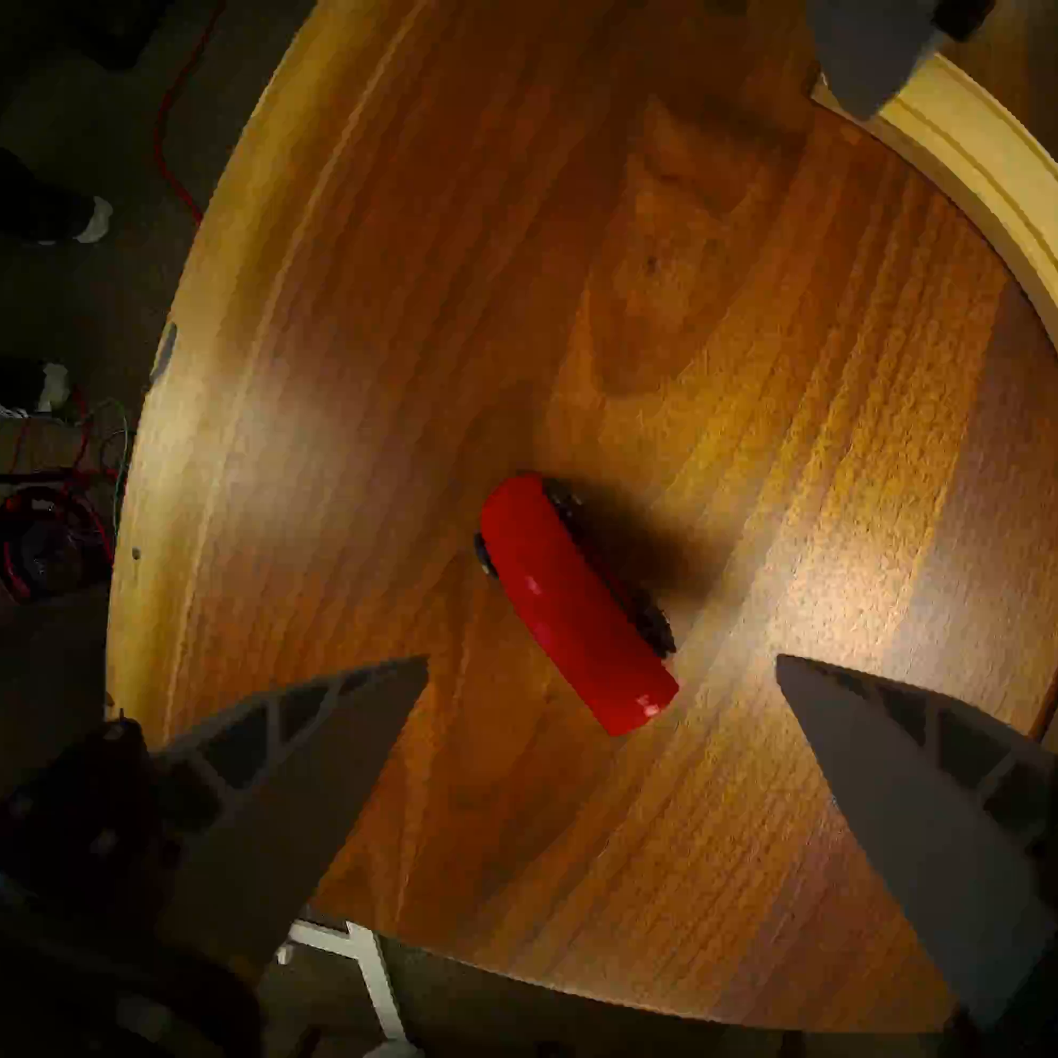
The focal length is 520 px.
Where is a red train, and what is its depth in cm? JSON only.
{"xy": [577, 602], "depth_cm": 12.4}
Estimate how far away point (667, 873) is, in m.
0.169
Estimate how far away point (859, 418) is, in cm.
15.3
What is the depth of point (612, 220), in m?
0.149
